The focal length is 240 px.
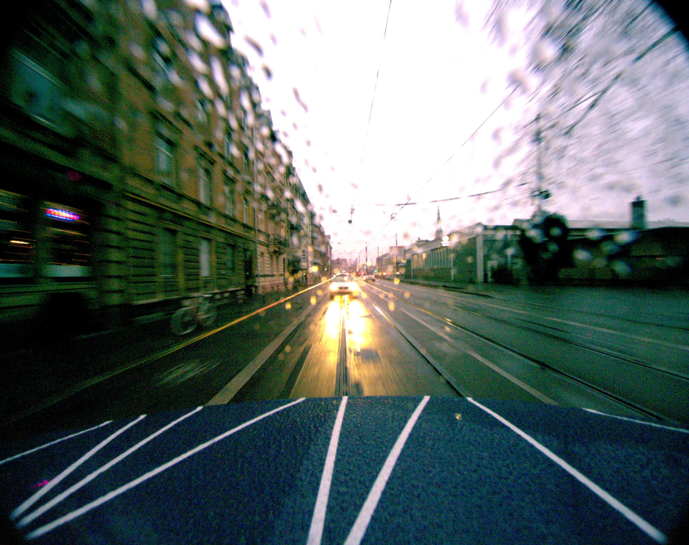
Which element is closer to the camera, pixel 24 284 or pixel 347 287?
pixel 24 284

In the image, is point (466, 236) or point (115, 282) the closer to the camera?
point (115, 282)

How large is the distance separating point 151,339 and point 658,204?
51.9 ft

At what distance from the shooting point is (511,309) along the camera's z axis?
9.41 m

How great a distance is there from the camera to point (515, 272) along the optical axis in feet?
63.7

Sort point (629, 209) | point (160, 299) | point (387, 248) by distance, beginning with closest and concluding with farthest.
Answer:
point (160, 299) < point (629, 209) < point (387, 248)

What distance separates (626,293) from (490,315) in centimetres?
990

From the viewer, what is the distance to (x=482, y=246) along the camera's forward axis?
2342 centimetres

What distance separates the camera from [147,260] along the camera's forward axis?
8321 mm

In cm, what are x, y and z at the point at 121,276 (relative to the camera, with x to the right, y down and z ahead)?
(-678, 3, 730)

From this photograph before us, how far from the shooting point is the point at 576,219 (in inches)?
1228

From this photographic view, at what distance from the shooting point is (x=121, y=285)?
24.0ft

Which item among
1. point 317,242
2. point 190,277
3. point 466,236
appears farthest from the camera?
point 317,242

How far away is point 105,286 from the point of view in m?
6.84

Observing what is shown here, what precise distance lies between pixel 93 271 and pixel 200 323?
3138mm

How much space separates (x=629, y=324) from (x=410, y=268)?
1719 inches

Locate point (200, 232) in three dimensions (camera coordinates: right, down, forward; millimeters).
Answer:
(-6872, -2011, 11427)

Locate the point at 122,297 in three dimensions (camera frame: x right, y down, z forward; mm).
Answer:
(-6773, 689, 7334)

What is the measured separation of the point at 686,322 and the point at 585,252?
1534cm

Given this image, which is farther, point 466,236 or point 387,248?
point 387,248

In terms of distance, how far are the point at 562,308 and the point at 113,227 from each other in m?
15.4

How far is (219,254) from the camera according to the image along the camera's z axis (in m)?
13.2

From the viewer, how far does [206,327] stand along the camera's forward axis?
771 cm
